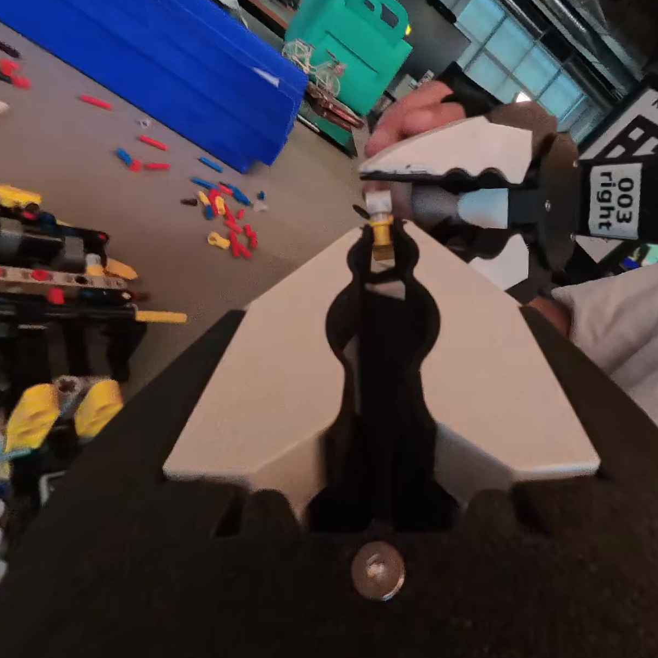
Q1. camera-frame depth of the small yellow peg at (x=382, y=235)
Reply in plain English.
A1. The small yellow peg at (x=382, y=235) sits about 132 millimetres away.

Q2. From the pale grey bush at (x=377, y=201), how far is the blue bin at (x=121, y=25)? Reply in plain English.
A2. My estimate is 400 millimetres.

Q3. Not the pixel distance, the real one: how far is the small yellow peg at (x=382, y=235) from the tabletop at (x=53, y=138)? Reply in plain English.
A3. Around 309 millimetres, point to point.

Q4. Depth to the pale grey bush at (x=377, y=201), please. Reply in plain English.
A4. Roughly 134 millimetres.

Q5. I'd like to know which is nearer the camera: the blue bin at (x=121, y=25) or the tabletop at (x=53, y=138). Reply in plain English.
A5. Should be the tabletop.

